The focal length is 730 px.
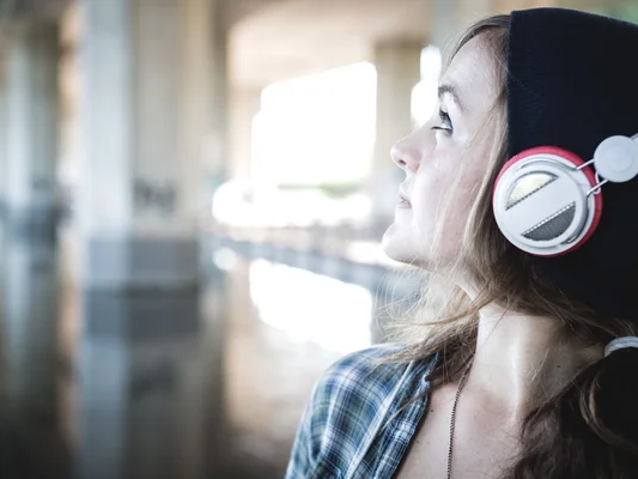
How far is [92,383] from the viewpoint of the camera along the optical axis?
756 centimetres

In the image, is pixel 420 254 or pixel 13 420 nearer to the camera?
pixel 420 254

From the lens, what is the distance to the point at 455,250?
157 centimetres

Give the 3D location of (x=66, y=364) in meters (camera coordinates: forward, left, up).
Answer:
(8.42, 2.89, -1.43)

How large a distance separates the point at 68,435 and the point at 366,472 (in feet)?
16.6

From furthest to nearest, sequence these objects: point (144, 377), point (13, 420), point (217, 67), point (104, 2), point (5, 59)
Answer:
point (5, 59), point (217, 67), point (104, 2), point (144, 377), point (13, 420)

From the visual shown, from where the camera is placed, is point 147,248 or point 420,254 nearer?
point 420,254

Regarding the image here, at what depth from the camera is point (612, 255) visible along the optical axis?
139cm

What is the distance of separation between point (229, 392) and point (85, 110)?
8.38 metres

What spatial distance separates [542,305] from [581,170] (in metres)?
0.31

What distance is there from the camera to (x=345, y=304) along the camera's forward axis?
12.6 metres

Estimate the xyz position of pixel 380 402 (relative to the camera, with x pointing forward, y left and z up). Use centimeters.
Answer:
(165, -14, -37)

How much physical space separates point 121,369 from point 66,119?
69646mm

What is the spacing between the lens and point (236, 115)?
48017 millimetres

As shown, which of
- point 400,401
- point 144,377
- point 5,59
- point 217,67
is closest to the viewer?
point 400,401

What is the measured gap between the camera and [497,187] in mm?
1441

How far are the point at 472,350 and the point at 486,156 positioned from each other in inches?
20.1

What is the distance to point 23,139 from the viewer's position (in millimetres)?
32749

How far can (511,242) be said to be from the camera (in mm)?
1451

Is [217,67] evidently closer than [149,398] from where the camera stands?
No

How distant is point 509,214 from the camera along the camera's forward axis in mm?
1425

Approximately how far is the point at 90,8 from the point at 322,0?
1150 cm

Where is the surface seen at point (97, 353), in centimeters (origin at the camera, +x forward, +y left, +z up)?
(895, 269, -139)
